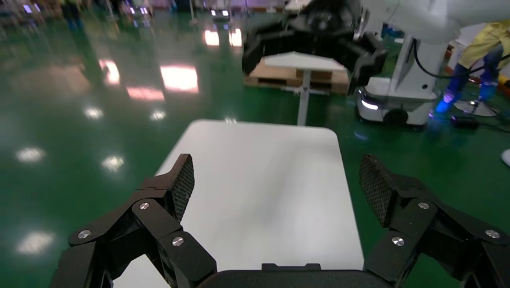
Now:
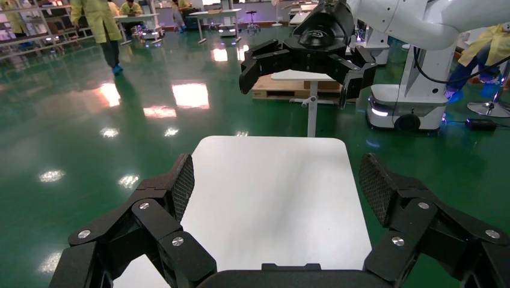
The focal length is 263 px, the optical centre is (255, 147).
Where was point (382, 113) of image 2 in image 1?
[372, 106]
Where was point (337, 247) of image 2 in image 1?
[325, 237]
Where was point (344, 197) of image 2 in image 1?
[334, 188]
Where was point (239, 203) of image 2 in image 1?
[228, 190]
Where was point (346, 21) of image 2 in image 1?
[353, 5]
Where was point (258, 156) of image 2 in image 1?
[249, 143]
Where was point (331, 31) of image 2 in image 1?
[338, 15]
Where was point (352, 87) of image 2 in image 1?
[361, 75]
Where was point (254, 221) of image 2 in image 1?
[243, 209]
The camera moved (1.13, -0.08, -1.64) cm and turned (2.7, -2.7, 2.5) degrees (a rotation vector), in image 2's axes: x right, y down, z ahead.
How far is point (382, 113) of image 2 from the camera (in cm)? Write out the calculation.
In image 1: (372, 106)
Lens distortion: small
Without the rotation = (372, 106) rotated by (-2.7, 2.7, -2.5) degrees = (385, 112)
Shift in x = 385 - 382 = 3 px, too small to triangulate
Estimated depth ≈ 214.0 cm
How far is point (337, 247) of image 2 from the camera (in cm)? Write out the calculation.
In image 1: (325, 237)
Lens distortion: small
Without the rotation = (325, 237) rotated by (-2.7, 2.7, -2.5) degrees = (344, 249)
Shift in x = 344 - 337 = 7 px, too small to triangulate
Estimated depth ≈ 59.7 cm
